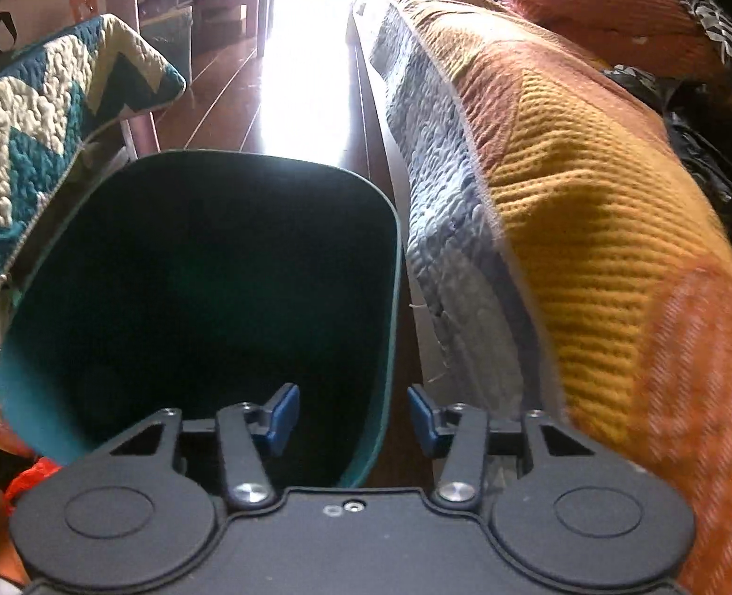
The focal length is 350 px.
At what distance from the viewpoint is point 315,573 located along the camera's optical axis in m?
0.04

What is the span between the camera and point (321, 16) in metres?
1.20

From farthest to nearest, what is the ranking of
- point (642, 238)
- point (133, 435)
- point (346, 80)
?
point (346, 80)
point (642, 238)
point (133, 435)

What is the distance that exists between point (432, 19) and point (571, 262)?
31.7cm

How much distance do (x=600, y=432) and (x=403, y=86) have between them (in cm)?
34.7

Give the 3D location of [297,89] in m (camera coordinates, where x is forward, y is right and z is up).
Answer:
(0.897, -0.197, 0.622)

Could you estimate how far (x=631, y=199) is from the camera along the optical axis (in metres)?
0.10

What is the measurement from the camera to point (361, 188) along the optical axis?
0.19 m

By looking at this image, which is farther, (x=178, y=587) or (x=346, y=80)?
(x=346, y=80)

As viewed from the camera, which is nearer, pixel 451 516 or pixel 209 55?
pixel 451 516

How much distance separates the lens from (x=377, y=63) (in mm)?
436

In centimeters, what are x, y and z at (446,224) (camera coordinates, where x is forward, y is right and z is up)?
(19.5, 4.6, 4.2)

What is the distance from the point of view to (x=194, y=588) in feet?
0.09

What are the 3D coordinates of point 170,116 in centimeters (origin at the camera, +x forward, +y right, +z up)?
(74.4, -52.0, 49.5)

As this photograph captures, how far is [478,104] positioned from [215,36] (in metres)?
1.61

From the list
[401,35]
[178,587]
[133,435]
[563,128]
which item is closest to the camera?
[178,587]

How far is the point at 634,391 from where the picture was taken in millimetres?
82

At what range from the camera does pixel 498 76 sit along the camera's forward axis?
6.58 inches

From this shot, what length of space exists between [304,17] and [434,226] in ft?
5.38

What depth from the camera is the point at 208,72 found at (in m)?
0.93

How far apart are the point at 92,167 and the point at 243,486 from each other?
25.66 inches

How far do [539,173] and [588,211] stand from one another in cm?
3.1

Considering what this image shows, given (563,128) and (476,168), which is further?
(476,168)
